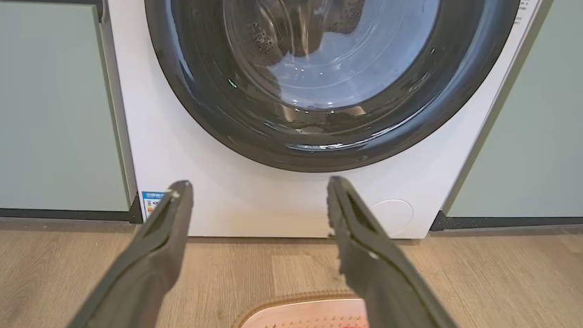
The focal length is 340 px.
> Would you say pixel (x=71, y=294) is behind pixel (x=2, y=91), depth-wise, from the camera's view?
yes
> Depth ordering question: pixel (x=542, y=204) in front of pixel (x=150, y=102) relative to the camera?
no
> Could you work out the distance between pixel (x=190, y=56) and pixel (x=542, y=204) in m? No need to be exact. Reply in plain English.
Somewhere around 0.82 m.
> Given pixel (x=409, y=156) and pixel (x=256, y=110), return the one closer to the camera. Reply in plain English.
Pixel (x=256, y=110) is nearer the lens.
> Let me know the depth of pixel (x=190, y=56). [m] No need to be exact. Reply in plain English.
0.46 m.
> How far do you reckon pixel (x=2, y=91) is from pixel (x=71, y=294) in m? No need to be exact. Reply in plain English.
Roughly 0.38 m.
